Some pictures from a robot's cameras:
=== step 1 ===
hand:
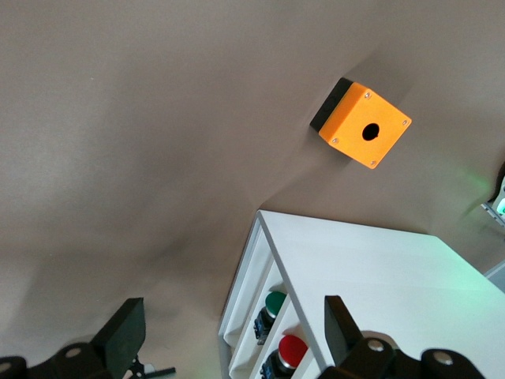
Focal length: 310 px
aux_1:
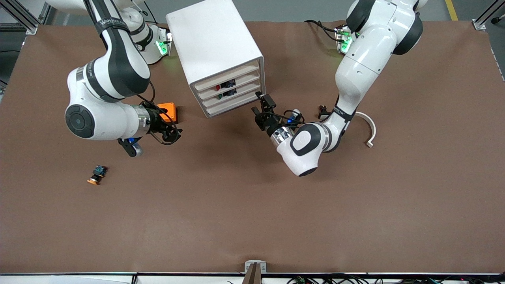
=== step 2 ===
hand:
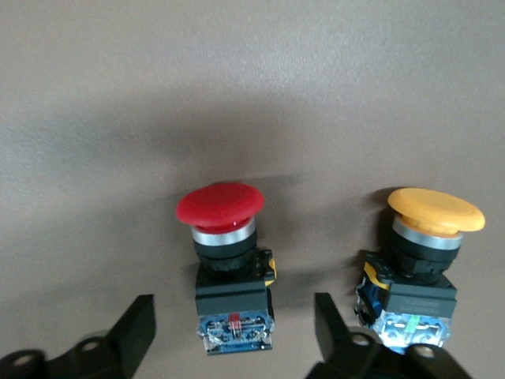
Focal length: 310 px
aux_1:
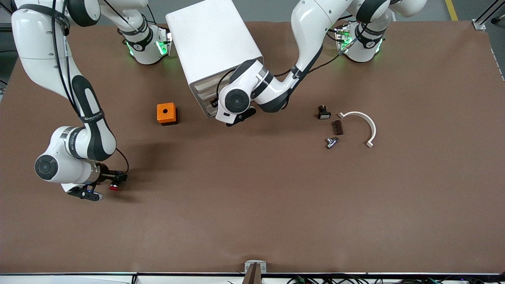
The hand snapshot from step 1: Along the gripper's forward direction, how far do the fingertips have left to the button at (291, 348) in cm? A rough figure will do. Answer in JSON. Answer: {"answer_cm": 18}
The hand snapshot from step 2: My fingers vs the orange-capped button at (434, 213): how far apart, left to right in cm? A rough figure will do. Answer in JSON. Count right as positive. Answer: {"right_cm": 9}
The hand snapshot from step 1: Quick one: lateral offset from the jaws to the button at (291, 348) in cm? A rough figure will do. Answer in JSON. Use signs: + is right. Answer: {"right_cm": 6}
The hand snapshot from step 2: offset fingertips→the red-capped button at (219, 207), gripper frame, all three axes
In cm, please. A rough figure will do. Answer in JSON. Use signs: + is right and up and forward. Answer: {"right_cm": 0, "up_cm": 6, "forward_cm": -3}
